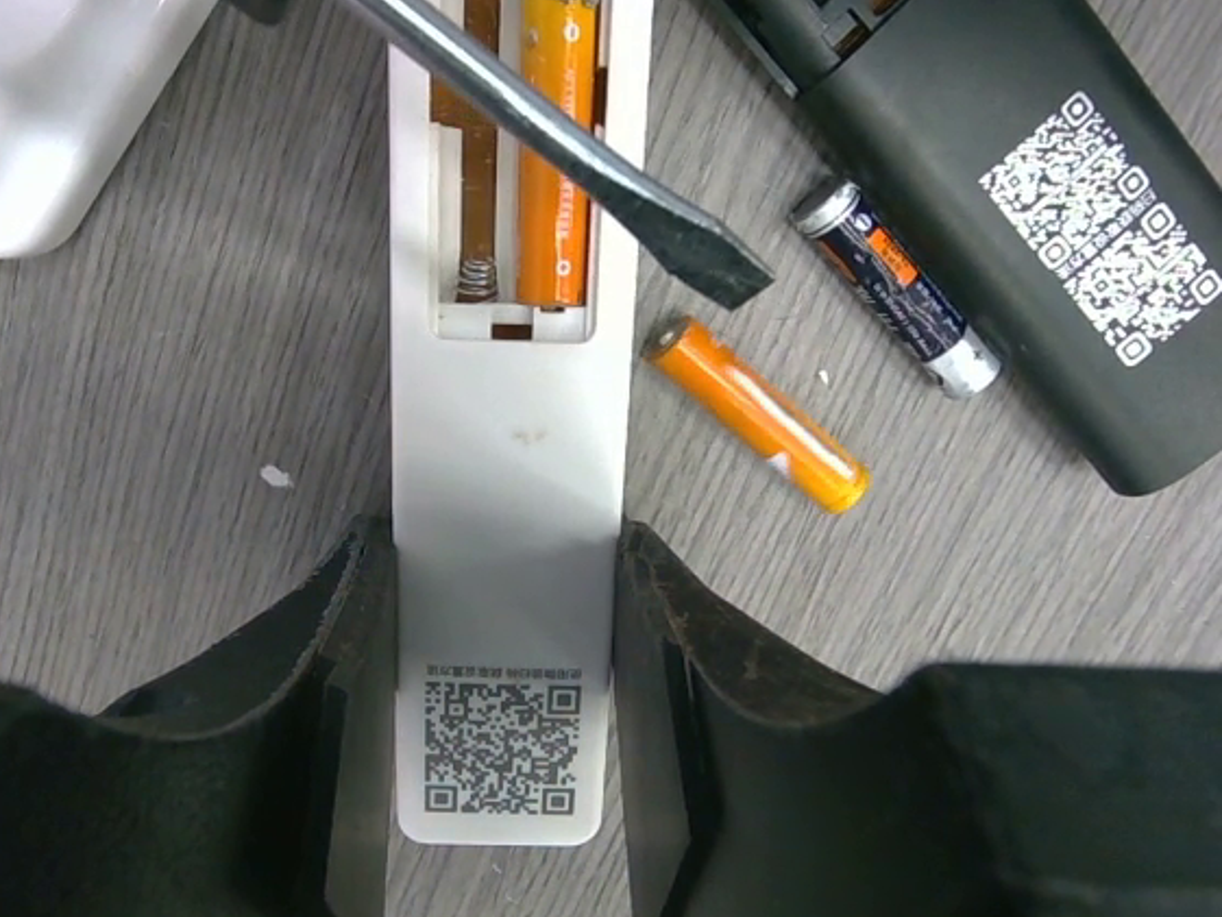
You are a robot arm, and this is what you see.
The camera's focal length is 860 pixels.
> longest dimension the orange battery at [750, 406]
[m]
Around 0.045 m.
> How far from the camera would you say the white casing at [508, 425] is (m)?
Around 0.124 m.
